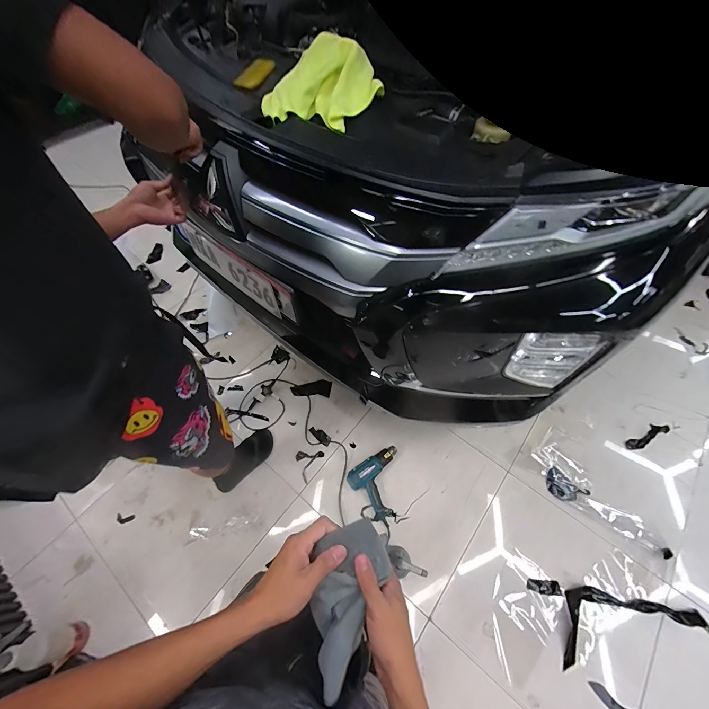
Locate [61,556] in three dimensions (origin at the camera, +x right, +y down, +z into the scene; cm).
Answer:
(-114.2, 78.7, 124.2)

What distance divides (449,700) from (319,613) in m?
1.074

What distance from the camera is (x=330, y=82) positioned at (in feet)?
2.297

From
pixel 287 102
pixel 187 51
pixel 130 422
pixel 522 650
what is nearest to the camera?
pixel 130 422

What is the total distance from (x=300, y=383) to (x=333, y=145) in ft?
3.517

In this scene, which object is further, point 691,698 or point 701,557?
point 701,557

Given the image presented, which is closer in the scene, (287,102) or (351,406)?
(287,102)

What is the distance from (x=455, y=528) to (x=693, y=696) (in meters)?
1.059

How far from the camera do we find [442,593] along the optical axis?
3.759 feet

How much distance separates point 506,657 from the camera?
1.050m

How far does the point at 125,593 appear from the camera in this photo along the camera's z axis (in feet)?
3.861

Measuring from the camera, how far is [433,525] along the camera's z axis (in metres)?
1.266

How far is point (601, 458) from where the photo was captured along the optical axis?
142.5cm

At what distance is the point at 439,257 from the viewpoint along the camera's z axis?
57.6 cm

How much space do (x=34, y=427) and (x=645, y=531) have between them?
1858 millimetres

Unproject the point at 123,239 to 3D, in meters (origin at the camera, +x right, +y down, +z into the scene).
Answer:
(-1.394, -0.695, 1.919)

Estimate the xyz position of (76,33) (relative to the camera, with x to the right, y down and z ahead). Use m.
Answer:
(-0.275, -0.318, 0.315)

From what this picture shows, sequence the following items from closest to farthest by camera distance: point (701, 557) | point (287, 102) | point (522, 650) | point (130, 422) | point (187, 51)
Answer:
1. point (130, 422)
2. point (287, 102)
3. point (187, 51)
4. point (522, 650)
5. point (701, 557)

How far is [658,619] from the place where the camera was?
1.114 metres

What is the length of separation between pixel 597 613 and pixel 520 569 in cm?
26.3

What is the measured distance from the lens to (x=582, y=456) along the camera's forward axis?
1.432 m

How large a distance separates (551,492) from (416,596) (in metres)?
0.685

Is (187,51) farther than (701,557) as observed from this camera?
No
